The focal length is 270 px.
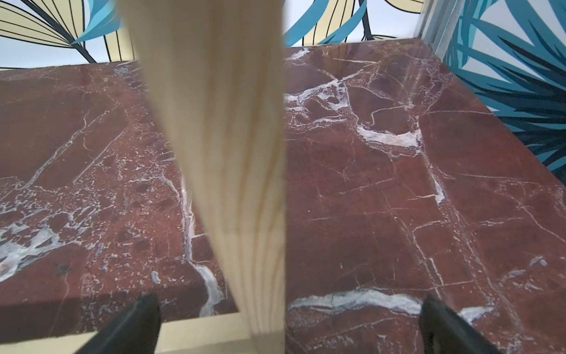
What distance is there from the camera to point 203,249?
20.6 cm

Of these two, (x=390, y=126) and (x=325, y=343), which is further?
(x=390, y=126)

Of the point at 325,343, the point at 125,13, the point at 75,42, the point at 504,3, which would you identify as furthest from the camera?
the point at 75,42

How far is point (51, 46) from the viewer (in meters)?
0.38

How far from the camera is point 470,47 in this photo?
14.75 inches

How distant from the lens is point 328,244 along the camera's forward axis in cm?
20.6

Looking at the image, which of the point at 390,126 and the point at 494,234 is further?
the point at 390,126

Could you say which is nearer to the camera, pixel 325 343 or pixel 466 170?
pixel 325 343

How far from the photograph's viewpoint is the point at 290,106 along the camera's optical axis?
0.31 meters

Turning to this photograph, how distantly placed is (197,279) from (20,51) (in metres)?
0.43

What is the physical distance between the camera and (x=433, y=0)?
39.0 centimetres

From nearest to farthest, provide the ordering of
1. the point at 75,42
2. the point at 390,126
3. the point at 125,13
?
1. the point at 125,13
2. the point at 390,126
3. the point at 75,42

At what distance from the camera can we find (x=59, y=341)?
16.5cm

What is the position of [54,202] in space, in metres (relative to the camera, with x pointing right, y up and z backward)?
(-0.194, -0.020, -0.232)

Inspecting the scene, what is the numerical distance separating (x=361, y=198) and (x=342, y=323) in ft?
0.30

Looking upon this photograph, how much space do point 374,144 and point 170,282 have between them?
0.21 m

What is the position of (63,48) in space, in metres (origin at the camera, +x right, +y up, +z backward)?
(-0.319, 0.175, -0.379)

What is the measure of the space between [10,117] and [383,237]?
0.41 metres

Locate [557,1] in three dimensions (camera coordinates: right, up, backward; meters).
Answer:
(0.279, 0.167, -0.259)

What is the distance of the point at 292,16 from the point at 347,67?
120mm

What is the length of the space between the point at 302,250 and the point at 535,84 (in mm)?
322

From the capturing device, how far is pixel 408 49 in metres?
0.38

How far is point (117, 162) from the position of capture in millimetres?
258
